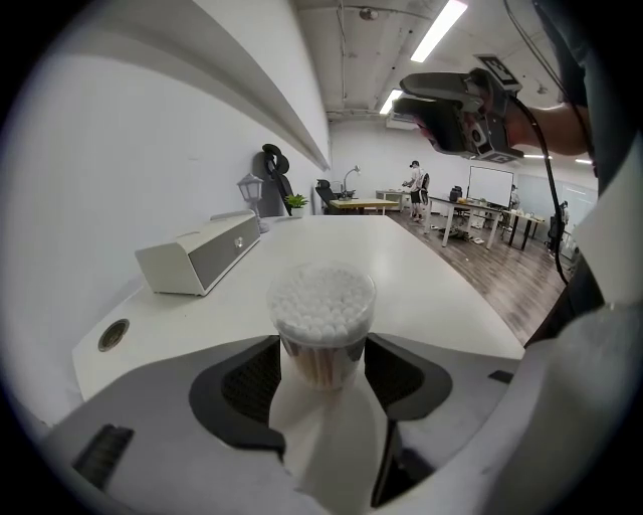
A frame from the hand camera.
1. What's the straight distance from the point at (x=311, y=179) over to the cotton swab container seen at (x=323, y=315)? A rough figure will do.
Close to 266 centimetres.
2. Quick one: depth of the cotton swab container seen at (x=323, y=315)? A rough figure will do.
The camera is 6 centimetres from the cotton swab container seen at (x=323, y=315).
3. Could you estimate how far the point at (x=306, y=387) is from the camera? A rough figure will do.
I'd say 9 centimetres.
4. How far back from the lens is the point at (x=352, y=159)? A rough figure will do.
The point at (x=352, y=159) sits about 413 centimetres away.
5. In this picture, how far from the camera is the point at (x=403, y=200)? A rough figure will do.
430 centimetres from the camera.
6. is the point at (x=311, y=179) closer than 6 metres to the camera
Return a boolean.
true
